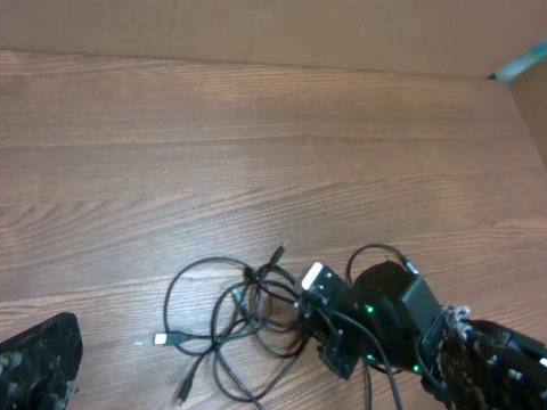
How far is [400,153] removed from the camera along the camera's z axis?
77.0cm

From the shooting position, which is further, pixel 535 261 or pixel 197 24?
pixel 535 261

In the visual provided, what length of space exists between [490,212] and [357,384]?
0.489 meters

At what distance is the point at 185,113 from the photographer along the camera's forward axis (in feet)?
2.051

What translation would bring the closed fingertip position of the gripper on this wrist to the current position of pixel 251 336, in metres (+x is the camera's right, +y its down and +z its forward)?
(-0.030, 0.157, 0.442)

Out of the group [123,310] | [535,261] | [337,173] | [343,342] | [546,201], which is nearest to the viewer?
[343,342]

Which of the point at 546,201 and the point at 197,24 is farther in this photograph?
the point at 546,201

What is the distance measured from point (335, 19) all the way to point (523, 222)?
0.608m

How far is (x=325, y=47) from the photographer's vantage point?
71.9 centimetres

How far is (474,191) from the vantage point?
2.657 feet

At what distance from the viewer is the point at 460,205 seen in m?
0.780

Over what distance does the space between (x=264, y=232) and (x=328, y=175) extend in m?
0.173

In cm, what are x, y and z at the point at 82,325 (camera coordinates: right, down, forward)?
(-24.4, 15.4, 46.6)

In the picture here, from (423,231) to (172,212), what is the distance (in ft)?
1.548

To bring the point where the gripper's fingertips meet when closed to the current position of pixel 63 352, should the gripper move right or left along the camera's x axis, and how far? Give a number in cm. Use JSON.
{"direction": "left", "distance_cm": 4.7}

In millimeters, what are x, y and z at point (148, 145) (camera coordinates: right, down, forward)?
(-197, -95, 582)

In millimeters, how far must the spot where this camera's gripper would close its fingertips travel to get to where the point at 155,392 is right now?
453

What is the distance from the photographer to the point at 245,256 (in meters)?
0.575

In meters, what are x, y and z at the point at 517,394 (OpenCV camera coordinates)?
(0.046, 0.036, 0.069)

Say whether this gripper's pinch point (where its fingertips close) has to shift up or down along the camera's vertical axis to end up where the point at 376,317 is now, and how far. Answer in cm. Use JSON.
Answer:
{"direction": "down", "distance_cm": 7.9}

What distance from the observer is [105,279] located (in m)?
0.494

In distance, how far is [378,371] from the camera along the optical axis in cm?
58.9

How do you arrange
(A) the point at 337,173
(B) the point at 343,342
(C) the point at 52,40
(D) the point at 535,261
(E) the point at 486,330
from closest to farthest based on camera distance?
(E) the point at 486,330 → (B) the point at 343,342 → (C) the point at 52,40 → (A) the point at 337,173 → (D) the point at 535,261

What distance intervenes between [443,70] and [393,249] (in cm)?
49.6

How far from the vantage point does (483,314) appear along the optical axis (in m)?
0.702

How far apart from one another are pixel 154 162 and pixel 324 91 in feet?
1.237

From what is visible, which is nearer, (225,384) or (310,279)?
(310,279)
